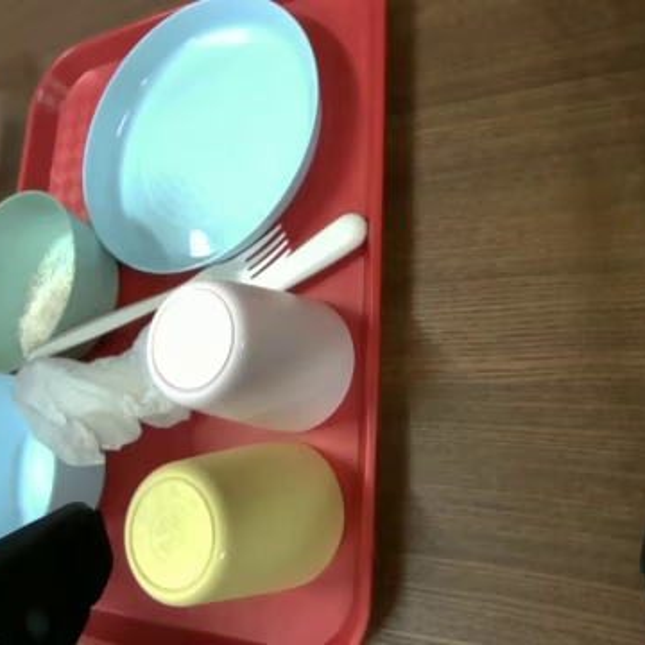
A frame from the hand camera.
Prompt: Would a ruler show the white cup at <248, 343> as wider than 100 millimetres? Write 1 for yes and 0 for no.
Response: 0

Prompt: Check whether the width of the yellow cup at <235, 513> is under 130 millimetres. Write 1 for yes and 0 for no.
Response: 1

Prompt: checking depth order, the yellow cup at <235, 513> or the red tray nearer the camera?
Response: yellow cup

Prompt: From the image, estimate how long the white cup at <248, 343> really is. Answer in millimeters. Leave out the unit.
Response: 102

